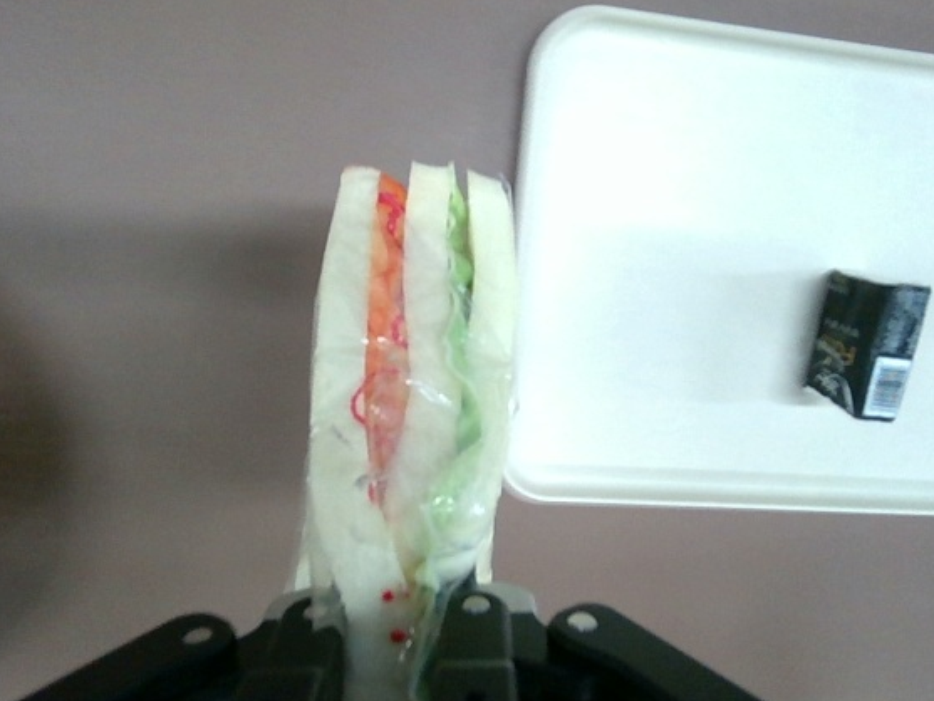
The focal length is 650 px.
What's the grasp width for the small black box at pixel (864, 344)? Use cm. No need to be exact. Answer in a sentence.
The small black box at pixel (864, 344) measures 5 centimetres across.
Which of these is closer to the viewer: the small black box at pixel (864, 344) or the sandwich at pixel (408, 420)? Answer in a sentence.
When the small black box at pixel (864, 344) and the sandwich at pixel (408, 420) are compared by distance to the camera, the closer is the sandwich.
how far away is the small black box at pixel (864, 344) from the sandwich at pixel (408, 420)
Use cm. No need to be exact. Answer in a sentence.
The small black box at pixel (864, 344) lies at a distance from the sandwich at pixel (408, 420) of about 29 centimetres.
